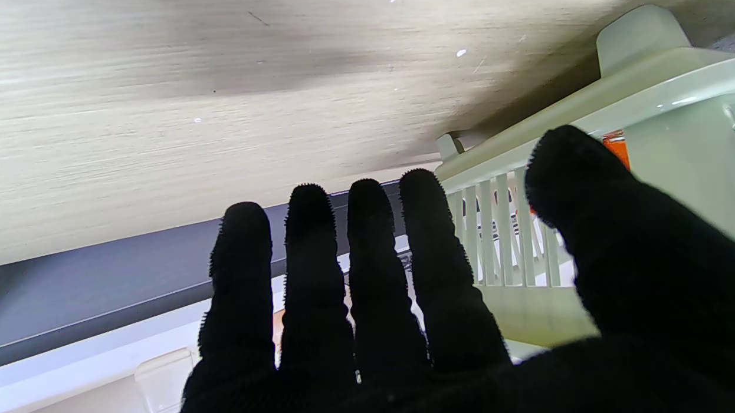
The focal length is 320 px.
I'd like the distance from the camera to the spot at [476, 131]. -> Roughly 36.3 centimetres
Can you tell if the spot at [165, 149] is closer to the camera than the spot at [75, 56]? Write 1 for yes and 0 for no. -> 0
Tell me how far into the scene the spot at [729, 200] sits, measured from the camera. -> Roughly 15.2 centimetres
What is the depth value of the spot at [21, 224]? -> Roughly 25.5 centimetres
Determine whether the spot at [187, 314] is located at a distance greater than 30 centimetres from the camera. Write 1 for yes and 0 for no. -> 1
